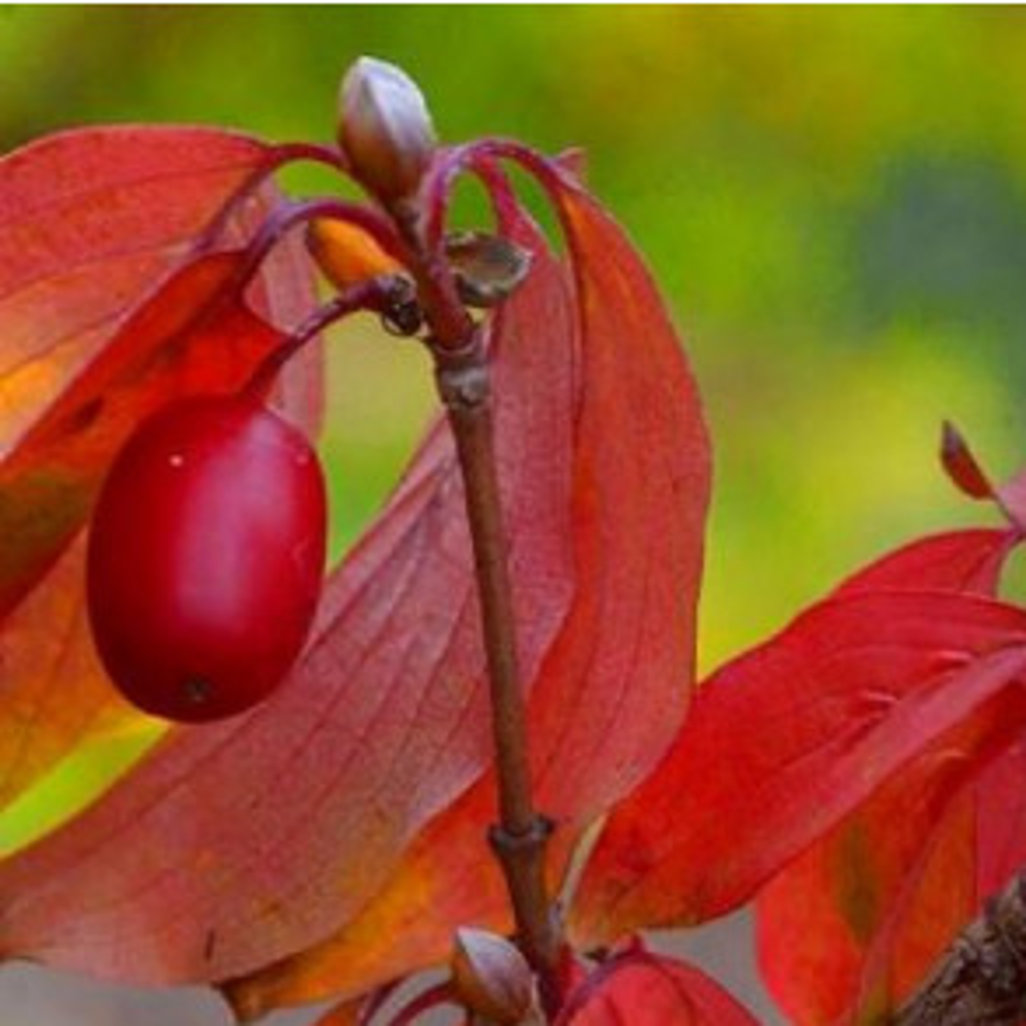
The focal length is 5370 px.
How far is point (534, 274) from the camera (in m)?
0.293
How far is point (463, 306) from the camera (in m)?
0.285
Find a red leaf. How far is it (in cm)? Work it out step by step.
Position in the image: (597, 642)
Edges: (442, 957), (660, 299)
Size in the image = sqrt((660 - 442)^2 + (957 - 299)^2) = 693 px
Real size ≈ 3.8 cm
Distance = focal length * real size / size in the image = 5370 * 3.8 / 693 = 29.4 cm
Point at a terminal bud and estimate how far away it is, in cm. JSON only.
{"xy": [386, 131], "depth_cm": 27.2}
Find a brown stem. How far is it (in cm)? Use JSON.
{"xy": [509, 723], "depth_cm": 28.4}
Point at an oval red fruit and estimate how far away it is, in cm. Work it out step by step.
Position in the image: (208, 558)
Edges: (180, 719), (239, 397)
Size in the image = sqrt((239 - 180)^2 + (719 - 397)^2) = 327 px
Real size ≈ 1.7 cm
Distance = focal length * real size / size in the image = 5370 * 1.7 / 327 = 27.9 cm
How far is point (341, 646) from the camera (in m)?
0.301
